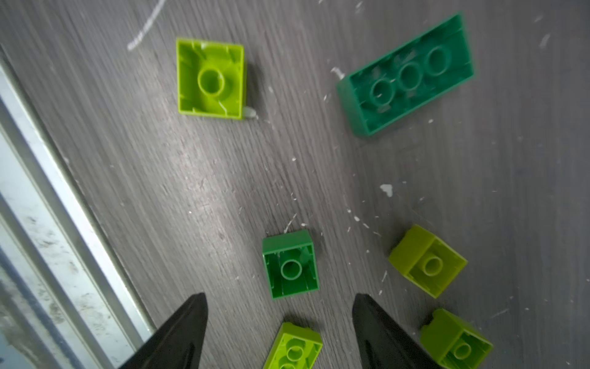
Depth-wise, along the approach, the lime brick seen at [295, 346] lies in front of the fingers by 1.0 in.
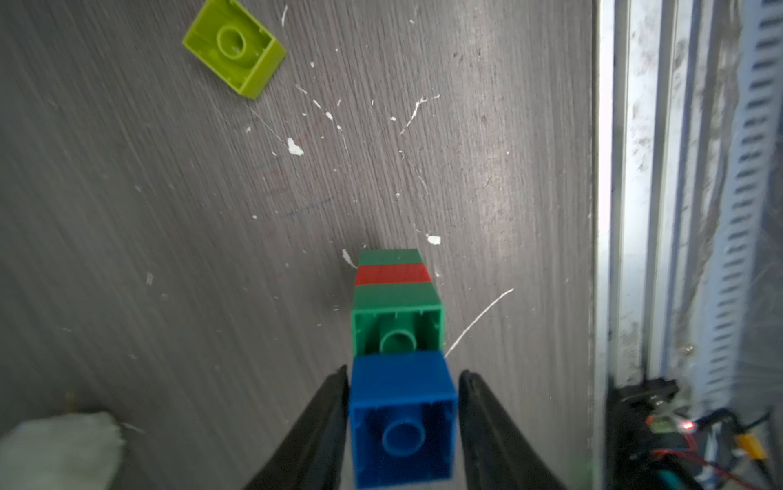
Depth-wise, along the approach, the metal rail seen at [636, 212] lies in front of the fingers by 4.8 in.
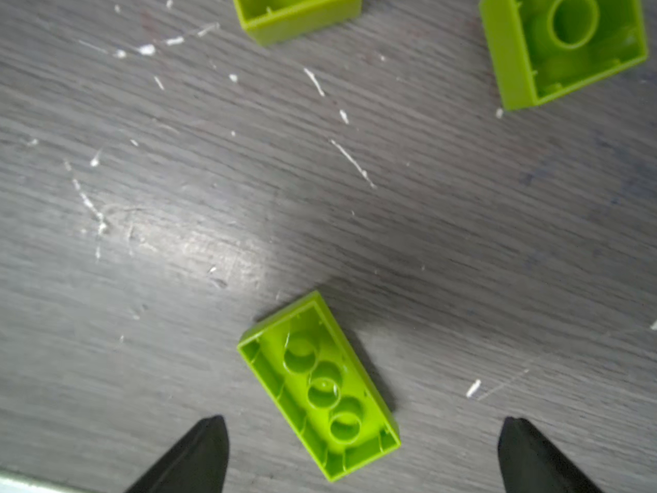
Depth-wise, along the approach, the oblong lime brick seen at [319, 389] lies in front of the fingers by 1.2 in.
